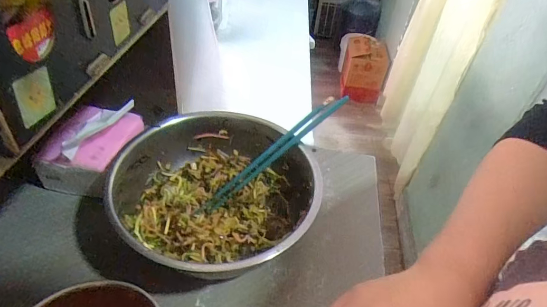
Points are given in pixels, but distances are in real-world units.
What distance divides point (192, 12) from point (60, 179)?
0.61 m

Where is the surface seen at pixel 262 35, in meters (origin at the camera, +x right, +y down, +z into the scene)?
(-0.034, -0.350, 1.064)

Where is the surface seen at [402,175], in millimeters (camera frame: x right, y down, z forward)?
(554, 94, 1550)

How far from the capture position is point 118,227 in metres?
0.33

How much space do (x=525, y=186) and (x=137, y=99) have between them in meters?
0.45

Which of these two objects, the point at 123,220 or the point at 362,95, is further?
the point at 362,95

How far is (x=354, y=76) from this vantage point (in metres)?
2.23

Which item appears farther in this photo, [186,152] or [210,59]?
[210,59]

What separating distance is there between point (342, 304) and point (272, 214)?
0.18 metres

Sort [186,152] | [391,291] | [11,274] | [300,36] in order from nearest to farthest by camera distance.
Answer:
[391,291]
[11,274]
[186,152]
[300,36]

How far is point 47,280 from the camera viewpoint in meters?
0.36

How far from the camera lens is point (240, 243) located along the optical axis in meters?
0.39

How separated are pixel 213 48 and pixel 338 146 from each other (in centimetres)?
121.8

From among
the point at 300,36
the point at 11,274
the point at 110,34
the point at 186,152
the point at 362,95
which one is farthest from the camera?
the point at 362,95

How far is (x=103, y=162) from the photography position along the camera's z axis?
42.1cm

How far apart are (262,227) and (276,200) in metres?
0.05

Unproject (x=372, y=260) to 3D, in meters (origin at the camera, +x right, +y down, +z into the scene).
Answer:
(0.116, 0.125, 0.421)

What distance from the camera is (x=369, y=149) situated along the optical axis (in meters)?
2.14

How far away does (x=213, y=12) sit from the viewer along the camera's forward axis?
87.6cm

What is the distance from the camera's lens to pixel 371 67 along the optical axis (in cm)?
229.1

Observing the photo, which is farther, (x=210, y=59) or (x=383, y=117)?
(x=383, y=117)

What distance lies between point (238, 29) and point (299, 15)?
248mm

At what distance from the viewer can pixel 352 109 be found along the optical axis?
2246 millimetres
